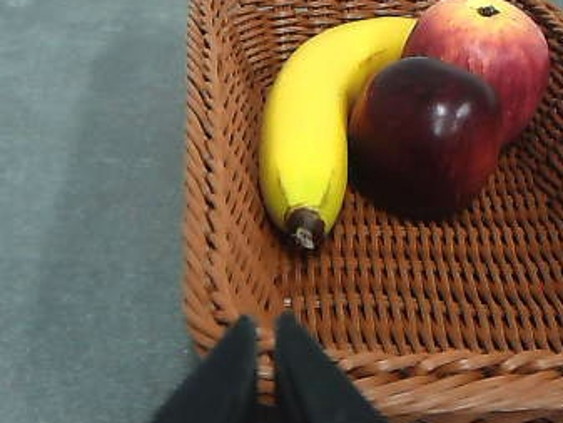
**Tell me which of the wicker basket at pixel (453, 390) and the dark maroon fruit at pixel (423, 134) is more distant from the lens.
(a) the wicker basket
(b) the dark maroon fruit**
(b)

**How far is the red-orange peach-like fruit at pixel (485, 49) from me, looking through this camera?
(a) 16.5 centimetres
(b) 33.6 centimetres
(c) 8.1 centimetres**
(b)

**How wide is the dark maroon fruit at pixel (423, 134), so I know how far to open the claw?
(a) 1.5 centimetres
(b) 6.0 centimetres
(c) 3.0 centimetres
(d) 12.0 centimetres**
(b)

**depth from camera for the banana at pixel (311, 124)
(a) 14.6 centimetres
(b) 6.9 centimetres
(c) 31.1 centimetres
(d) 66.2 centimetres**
(c)

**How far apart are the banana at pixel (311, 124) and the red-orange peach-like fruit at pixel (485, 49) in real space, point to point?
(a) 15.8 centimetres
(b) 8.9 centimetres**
(b)

